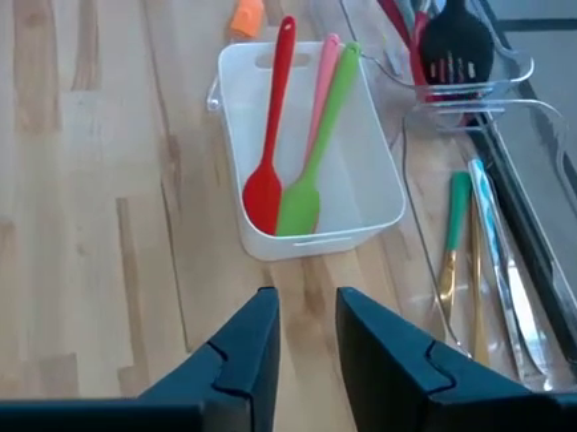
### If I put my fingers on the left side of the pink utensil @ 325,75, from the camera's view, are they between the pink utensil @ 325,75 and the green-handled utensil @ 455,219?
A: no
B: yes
A: no

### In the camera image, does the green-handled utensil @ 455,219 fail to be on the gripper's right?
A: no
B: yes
A: no

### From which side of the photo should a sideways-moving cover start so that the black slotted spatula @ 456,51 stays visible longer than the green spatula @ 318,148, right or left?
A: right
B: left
B: left

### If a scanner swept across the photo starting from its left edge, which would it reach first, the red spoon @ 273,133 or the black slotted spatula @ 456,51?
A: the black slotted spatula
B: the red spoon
B: the red spoon

